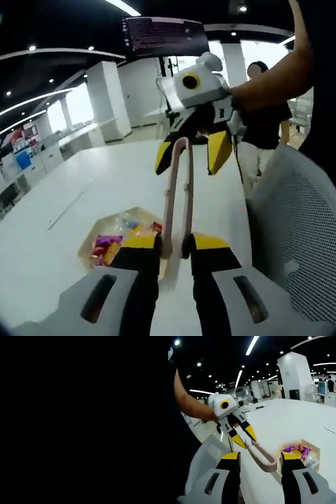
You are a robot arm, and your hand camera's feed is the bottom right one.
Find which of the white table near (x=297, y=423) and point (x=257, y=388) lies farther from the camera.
point (x=257, y=388)
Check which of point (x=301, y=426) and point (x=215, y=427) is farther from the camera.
point (x=215, y=427)
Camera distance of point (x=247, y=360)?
9.2 feet
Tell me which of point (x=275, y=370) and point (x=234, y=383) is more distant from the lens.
point (x=234, y=383)
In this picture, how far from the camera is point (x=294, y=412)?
2.3 feet
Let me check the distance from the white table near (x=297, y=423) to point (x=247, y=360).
12.4 feet
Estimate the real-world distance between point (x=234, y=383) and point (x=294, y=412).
20.2 feet
